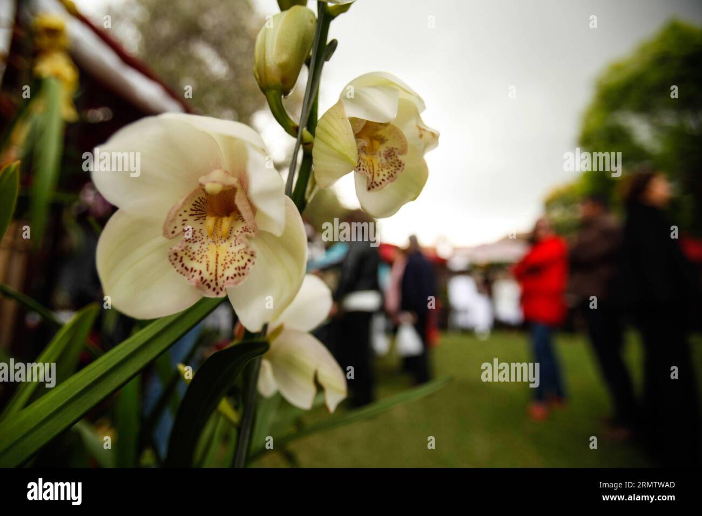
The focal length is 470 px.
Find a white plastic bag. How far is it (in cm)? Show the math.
Position in the image: (379, 335)
Opposite edges: (377, 313), (382, 356)
Span in pixels = √((382 − 377)² + (356 − 313)²) = 43 px
Physical span ≈ 36.0 cm
Distance = focal length × physical span / span in pixels = 470 × 36.0 / 43 = 393.5 cm
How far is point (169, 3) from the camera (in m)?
5.64
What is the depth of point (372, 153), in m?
0.55
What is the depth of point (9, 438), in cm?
48.3
